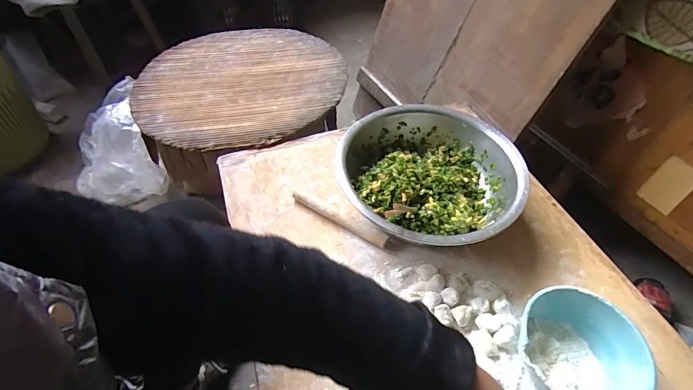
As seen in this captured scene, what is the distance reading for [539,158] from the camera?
0.98 m

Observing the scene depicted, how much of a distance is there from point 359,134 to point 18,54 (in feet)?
4.17

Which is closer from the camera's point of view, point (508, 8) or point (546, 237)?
point (546, 237)

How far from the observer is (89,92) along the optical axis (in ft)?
4.27

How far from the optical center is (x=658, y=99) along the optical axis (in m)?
0.72

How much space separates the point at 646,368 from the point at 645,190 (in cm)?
52.6

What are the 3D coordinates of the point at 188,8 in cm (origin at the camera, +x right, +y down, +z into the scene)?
(-58.3, -68.6, 133.2)

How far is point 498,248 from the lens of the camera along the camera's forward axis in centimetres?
61.9

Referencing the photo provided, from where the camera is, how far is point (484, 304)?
541 millimetres

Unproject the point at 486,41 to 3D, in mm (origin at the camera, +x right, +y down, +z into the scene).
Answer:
(317, -346, 817)

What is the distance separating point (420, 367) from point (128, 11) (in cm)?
141.3

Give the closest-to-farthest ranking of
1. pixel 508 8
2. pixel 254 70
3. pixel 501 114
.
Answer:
pixel 508 8, pixel 501 114, pixel 254 70

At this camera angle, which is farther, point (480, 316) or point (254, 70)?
point (254, 70)

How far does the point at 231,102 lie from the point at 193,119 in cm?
9.7

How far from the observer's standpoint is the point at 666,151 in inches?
28.99

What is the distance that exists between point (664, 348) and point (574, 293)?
0.556 ft

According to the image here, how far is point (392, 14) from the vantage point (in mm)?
1033

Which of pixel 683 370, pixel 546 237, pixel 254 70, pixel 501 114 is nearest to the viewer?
pixel 683 370

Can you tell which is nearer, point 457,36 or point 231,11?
point 457,36

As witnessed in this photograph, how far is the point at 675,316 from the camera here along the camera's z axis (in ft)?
2.84

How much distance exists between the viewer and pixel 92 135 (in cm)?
96.1

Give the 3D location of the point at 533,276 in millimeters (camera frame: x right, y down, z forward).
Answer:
(305, 133, 590)
